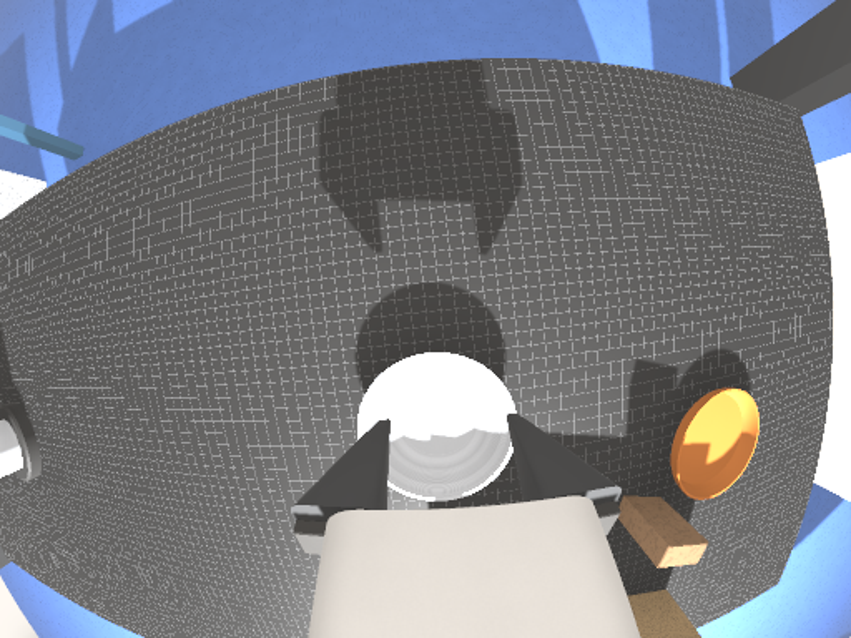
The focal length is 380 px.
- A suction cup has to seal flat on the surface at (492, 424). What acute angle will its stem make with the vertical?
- 39 degrees.
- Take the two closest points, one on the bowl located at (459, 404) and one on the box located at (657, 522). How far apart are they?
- 10.2 centimeters.
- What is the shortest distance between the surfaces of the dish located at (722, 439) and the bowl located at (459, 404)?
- 11.8 centimeters.
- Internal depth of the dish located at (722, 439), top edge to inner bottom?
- 1.5 centimeters.
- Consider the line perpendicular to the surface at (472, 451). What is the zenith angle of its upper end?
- 34 degrees.
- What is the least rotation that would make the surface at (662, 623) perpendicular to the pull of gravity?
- 90 degrees.
